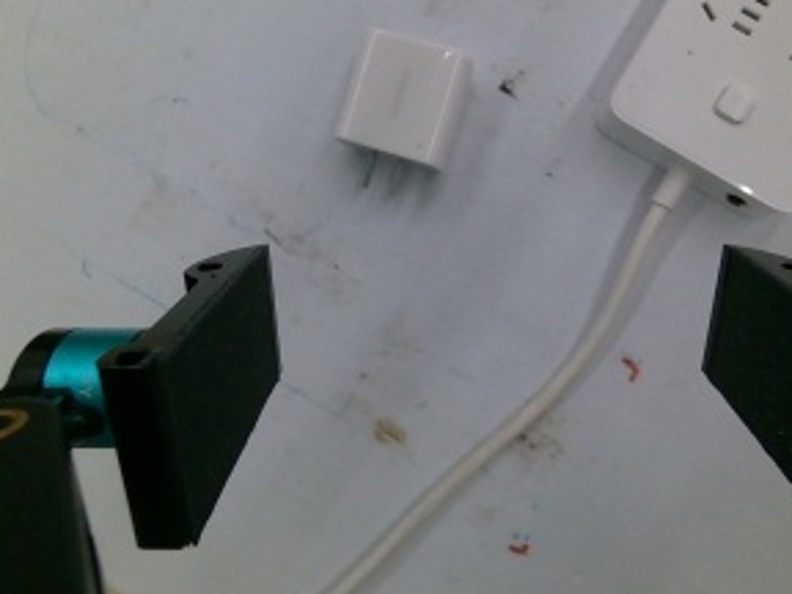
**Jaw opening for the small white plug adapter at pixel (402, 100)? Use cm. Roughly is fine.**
I'd say 5 centimeters.

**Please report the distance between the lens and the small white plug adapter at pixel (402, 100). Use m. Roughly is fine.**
I'd say 0.25 meters.

